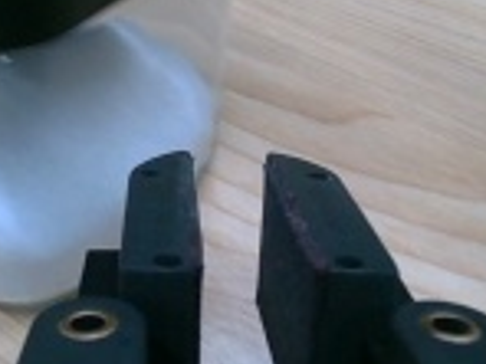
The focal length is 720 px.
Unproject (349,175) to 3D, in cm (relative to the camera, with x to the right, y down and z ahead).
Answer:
(2.6, -0.2, 18.3)

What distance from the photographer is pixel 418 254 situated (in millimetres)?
167

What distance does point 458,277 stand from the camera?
0.536ft

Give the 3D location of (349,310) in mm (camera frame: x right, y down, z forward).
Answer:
(11, 14, 77)

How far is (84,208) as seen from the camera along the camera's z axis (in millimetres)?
128

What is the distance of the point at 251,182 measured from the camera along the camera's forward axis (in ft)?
0.584

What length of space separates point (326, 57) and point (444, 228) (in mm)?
69

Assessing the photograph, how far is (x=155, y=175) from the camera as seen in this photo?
96mm

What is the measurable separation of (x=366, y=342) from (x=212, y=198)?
98 mm

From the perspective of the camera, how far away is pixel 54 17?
0.099 meters

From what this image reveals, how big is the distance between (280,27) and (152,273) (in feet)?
0.540

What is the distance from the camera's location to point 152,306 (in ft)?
0.244

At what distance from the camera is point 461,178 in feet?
0.611

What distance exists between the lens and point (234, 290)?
15.4cm

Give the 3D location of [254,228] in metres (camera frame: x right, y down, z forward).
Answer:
(0.002, 0.011, 0.167)
